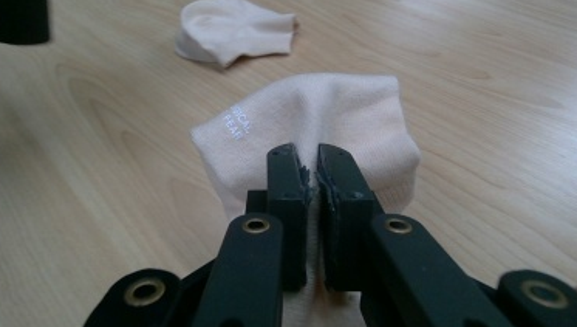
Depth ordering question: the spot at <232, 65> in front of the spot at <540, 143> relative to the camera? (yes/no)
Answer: no
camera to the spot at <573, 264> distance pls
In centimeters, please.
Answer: 16.8
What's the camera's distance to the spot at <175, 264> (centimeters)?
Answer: 17.1
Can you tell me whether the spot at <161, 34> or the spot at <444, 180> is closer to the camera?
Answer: spot at <444, 180>
